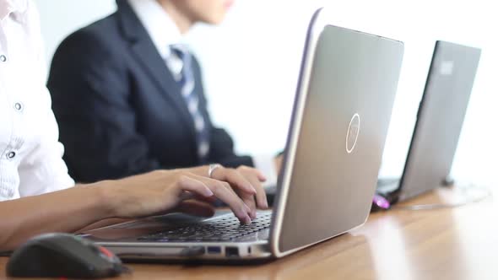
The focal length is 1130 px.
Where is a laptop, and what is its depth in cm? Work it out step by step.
Position in the image: (309, 161)
Endpoints: (127, 260), (403, 52)
Size in pixels = √((403 − 127)² + (260 − 52)²) = 346 px
True size ≈ 36.4 cm
Depth = focal length × true size ÷ size in pixels = 1130 × 36.4 ÷ 346 = 118.9 cm
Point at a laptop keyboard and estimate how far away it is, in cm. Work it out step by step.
Position in the image: (212, 229)
Endpoints: (139, 239), (269, 223)
Size in pixels = √((269 − 139)² + (239 − 223)²) = 131 px
True size ≈ 14.6 cm
Depth = focal length × true size ÷ size in pixels = 1130 × 14.6 ÷ 131 = 125.9 cm
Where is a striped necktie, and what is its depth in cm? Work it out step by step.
Position in the image: (192, 99)
Endpoints: (178, 45), (205, 160)
Size in pixels = √((205 − 178)² + (160 − 45)²) = 118 px
True size ≈ 24.4 cm
Depth = focal length × true size ÷ size in pixels = 1130 × 24.4 ÷ 118 = 233.7 cm
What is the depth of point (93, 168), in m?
2.083
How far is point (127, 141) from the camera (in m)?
2.091
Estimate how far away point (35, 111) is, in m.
1.561
